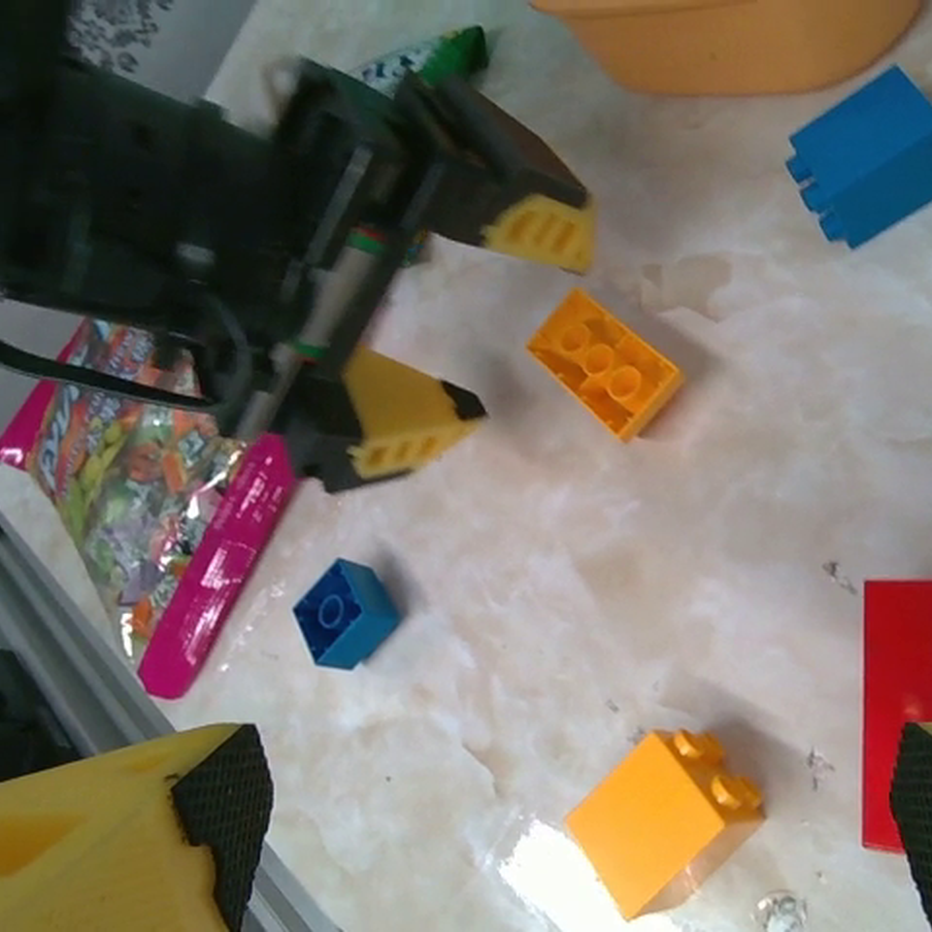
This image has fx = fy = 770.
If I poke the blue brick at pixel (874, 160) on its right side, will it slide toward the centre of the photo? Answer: yes
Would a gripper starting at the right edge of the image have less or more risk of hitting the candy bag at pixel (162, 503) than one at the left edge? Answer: less
